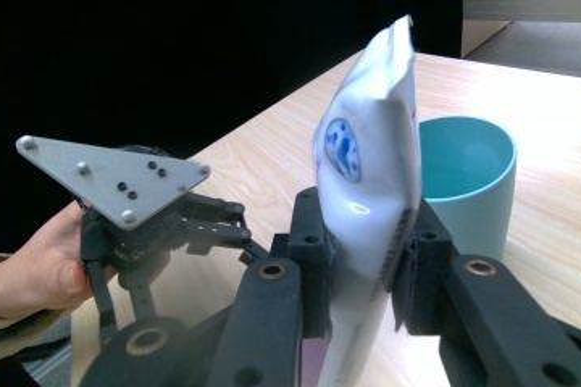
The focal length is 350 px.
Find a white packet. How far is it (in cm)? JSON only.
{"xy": [365, 142], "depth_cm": 7.1}
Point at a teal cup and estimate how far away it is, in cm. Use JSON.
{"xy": [468, 149], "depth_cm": 25.6}
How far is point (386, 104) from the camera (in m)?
0.065
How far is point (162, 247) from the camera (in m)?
0.238
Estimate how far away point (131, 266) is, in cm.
22.1
